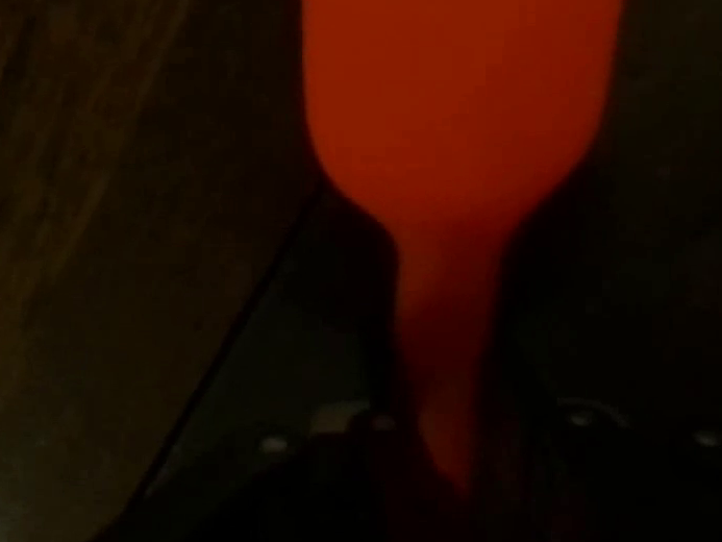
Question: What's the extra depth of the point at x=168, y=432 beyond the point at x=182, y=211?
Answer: 0.024 meters

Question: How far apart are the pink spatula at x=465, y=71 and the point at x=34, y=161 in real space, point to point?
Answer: 0.090 meters

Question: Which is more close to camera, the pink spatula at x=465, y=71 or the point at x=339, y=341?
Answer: the pink spatula at x=465, y=71

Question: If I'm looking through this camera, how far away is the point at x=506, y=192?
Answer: 0.139 meters

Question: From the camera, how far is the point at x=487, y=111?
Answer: 0.133 meters

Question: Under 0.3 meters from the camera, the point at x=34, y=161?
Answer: yes

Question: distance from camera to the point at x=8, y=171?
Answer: 0.157 meters

